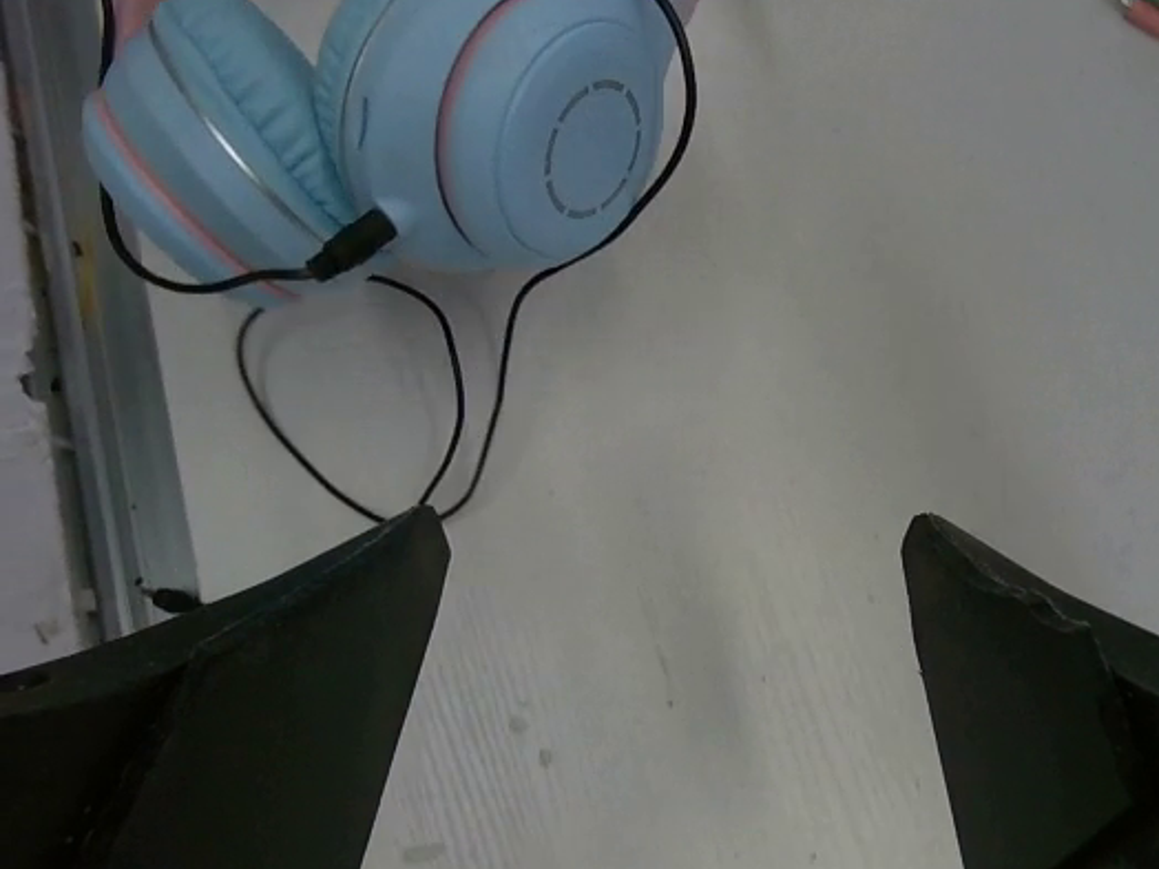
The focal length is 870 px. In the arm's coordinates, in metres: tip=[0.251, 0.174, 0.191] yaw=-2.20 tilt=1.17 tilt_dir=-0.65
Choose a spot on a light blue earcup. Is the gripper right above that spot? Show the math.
Light blue earcup: at (204, 144)
Spot straight below the gripper: (665, 618)
Offset right in the image ≈ -0.109 m
Offset up in the image ≈ 0.092 m
Image right, in the arm's axes = (cos(yaw), sin(yaw)) = (cos(-2.20), sin(-2.20)) = (-0.589, -0.808)
Image up, in the arm's axes = (-sin(yaw), cos(yaw)) = (0.808, -0.589)
Move = offset right * image right + offset up * image up = -0.109 * (-0.589, -0.808) + 0.092 * (0.808, -0.589) = (0.139, 0.034) m
Target = tip + move = (0.251, 0.174) + (0.139, 0.034) = (0.390, 0.208) m
Length of the move = sqrt(0.139^2 + 0.034^2) = 0.143 m
Lined up (within 0.02 m)? 0.143 >= 0.02, so no
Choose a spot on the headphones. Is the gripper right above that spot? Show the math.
Headphones: at (474, 122)
Spot straight below the gripper: (665, 618)
Offset right in the image ≈ -0.047 m
Offset up in the image ≈ 0.095 m
Image right, in the arm's axes = (cos(yaw), sin(yaw)) = (cos(-2.20), sin(-2.20)) = (-0.589, -0.808)
Image up, in the arm's axes = (-sin(yaw), cos(yaw)) = (0.808, -0.589)
Move = offset right * image right + offset up * image up = -0.047 * (-0.589, -0.808) + 0.095 * (0.808, -0.589) = (0.104, -0.018) m
Target = tip + move = (0.251, 0.174) + (0.104, -0.018) = (0.355, 0.156) m
Length of the move = sqrt(0.104^2 + (-0.018)^2) = 0.106 m
Lined up (within 0.02 m)? 0.106 >= 0.02, so no
